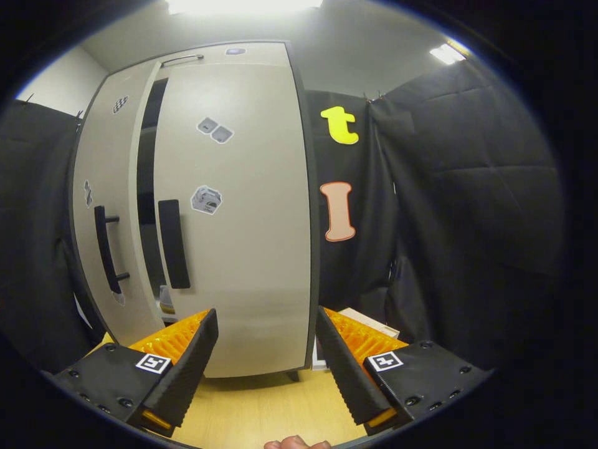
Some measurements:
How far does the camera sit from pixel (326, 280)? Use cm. 93 centimetres.
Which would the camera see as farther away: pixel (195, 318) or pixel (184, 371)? Pixel (195, 318).
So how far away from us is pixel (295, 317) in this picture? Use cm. 32 centimetres.
